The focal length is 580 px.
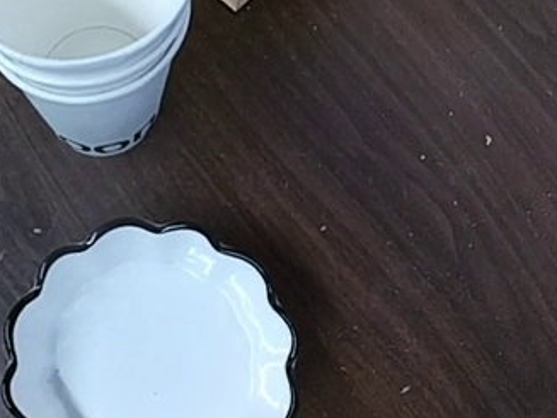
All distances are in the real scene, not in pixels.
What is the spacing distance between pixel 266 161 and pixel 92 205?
0.10 metres

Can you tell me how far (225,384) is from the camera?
29.3cm

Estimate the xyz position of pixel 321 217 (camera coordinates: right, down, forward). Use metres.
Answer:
(0.025, 0.005, 0.337)

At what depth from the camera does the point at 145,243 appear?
27.9 cm

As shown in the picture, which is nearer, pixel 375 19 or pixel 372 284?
pixel 372 284

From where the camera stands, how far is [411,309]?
0.34 meters

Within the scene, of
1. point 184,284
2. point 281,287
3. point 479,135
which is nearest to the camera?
point 184,284

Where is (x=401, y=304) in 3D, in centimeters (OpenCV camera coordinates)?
(7.3, 5.6, 33.6)

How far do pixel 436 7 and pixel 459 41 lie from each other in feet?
0.10

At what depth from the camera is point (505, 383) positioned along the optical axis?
34.0 cm

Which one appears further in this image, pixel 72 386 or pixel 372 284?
pixel 372 284

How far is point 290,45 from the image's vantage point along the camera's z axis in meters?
0.36

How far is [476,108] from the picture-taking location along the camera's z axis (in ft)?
1.24

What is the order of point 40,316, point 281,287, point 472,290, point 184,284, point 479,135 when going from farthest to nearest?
point 479,135 → point 472,290 → point 281,287 → point 184,284 → point 40,316

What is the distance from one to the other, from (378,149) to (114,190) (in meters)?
0.16

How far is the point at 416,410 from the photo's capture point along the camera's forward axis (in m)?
0.32

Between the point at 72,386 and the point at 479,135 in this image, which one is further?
the point at 479,135

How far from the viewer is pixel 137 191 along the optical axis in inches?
12.47

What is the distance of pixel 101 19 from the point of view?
25.4 centimetres

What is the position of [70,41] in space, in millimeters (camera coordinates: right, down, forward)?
(-99, -81, 259)

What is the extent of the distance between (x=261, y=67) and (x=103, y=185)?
12.1cm

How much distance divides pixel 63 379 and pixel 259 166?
0.531ft

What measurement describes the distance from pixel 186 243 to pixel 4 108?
142mm
